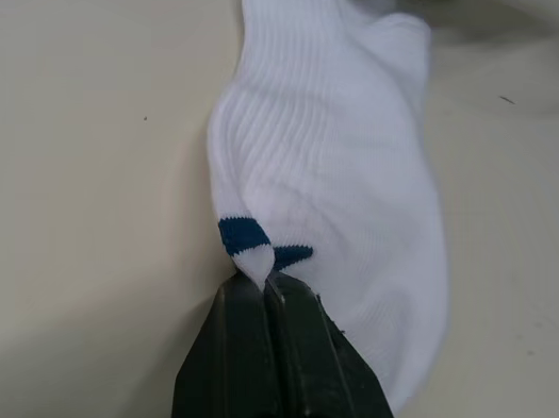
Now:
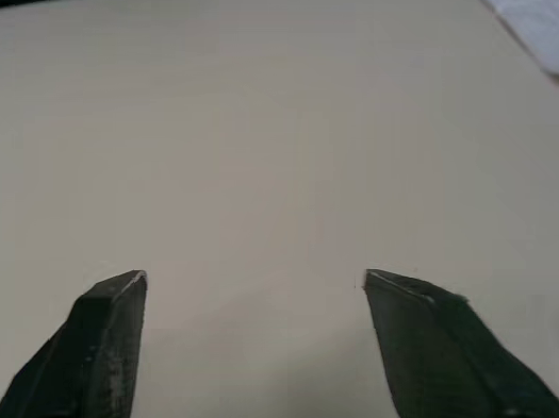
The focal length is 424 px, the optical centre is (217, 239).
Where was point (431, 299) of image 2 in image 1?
on the gripper
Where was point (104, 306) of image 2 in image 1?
on the gripper
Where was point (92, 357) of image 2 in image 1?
on the gripper
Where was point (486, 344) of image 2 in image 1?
on the gripper
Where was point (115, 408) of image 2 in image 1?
on the gripper
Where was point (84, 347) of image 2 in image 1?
on the gripper
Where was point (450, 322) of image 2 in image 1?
on the gripper
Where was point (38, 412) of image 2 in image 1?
on the gripper
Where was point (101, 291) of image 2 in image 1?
on the gripper
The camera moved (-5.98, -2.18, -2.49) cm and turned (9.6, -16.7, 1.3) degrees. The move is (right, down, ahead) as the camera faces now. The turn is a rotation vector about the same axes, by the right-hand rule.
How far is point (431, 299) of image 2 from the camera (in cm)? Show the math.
In image 1: it moves with the camera, so can't triangulate
Depth by eye: about 7.2 cm
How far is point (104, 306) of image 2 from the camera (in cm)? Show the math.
In image 1: it moves with the camera, so can't triangulate
Depth by eye: about 7.1 cm
